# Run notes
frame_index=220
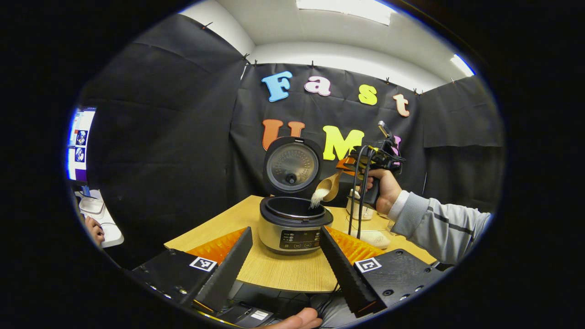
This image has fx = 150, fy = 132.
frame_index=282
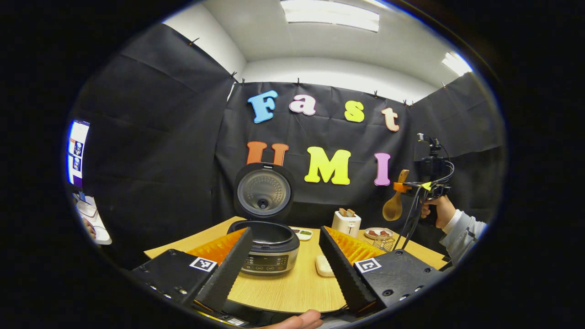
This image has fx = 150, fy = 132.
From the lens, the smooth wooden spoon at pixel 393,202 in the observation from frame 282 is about 0.398 m away.
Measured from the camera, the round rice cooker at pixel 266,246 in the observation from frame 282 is 0.324 m away.
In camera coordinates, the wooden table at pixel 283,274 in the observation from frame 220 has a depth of 0.264 m.
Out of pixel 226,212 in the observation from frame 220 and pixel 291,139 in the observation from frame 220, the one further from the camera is pixel 226,212 in the observation from frame 220.
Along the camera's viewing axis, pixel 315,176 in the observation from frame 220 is 0.554 m out.
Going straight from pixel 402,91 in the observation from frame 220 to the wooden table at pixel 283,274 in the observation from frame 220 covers 1.841 m.
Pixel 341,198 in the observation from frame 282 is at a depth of 1.021 m.
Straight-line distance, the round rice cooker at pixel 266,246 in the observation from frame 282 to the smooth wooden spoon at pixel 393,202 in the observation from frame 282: 0.434 m.
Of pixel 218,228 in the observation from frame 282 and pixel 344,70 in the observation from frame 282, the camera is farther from pixel 344,70 in the observation from frame 282.
